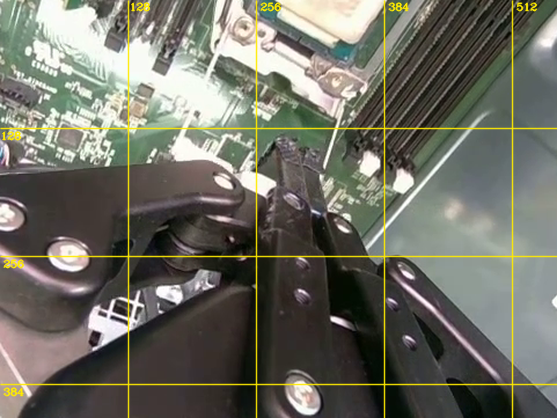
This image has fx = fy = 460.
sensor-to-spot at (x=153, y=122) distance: 8 inches
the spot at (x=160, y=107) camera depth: 8 inches
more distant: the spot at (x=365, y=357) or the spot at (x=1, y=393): The spot at (x=365, y=357)
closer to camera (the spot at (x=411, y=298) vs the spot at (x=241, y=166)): The spot at (x=411, y=298)
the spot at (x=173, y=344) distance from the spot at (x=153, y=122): 7 inches
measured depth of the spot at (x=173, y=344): 3 inches
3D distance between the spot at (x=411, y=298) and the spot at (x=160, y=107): 6 inches
